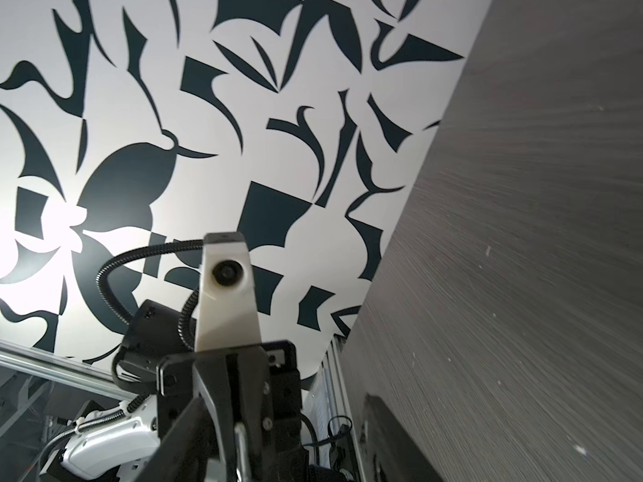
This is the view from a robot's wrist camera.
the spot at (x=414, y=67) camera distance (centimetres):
58.7
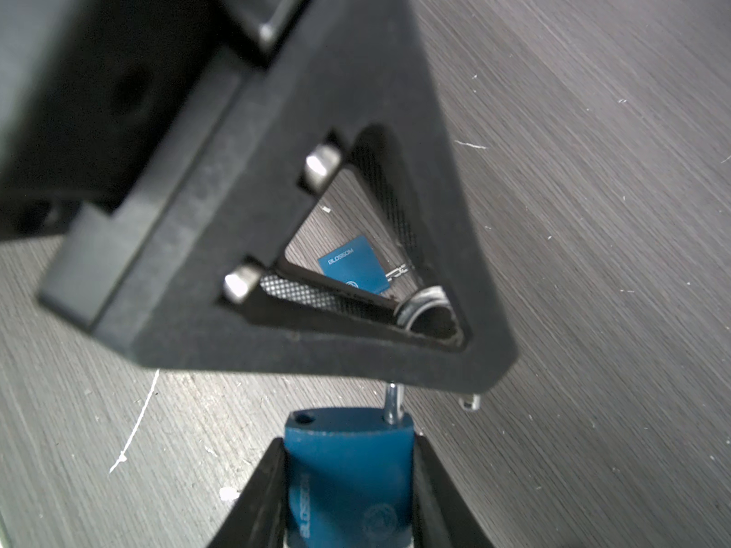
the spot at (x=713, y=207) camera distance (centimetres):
23.4
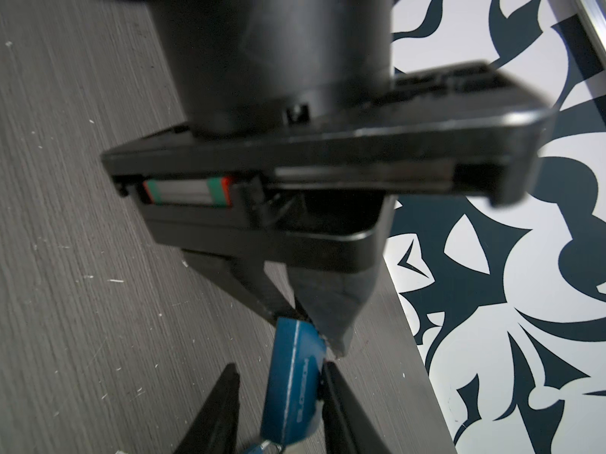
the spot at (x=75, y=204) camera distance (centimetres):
18.1
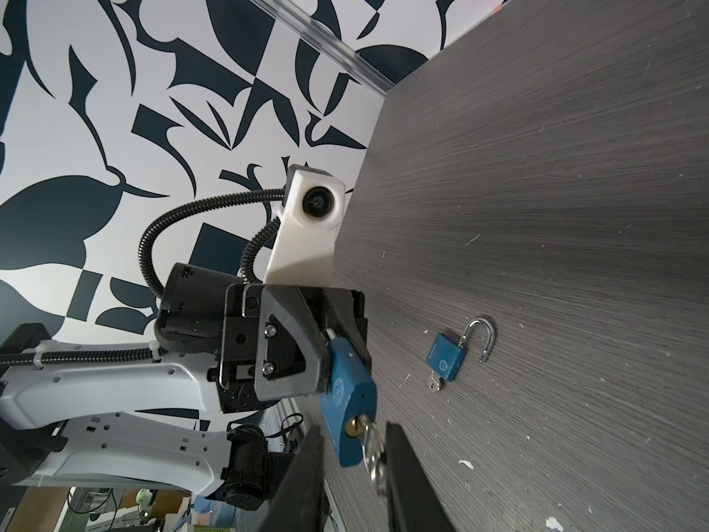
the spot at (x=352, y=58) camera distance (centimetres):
73.7
